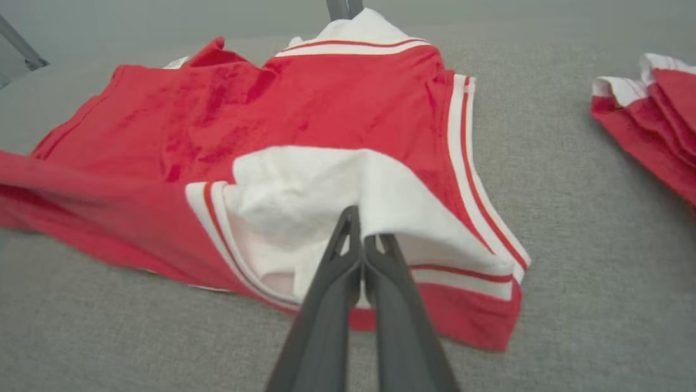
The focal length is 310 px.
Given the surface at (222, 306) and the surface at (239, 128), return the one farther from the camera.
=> surface at (239, 128)
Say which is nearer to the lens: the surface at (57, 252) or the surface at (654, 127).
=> surface at (654, 127)
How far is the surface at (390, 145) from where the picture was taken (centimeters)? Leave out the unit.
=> 22.0
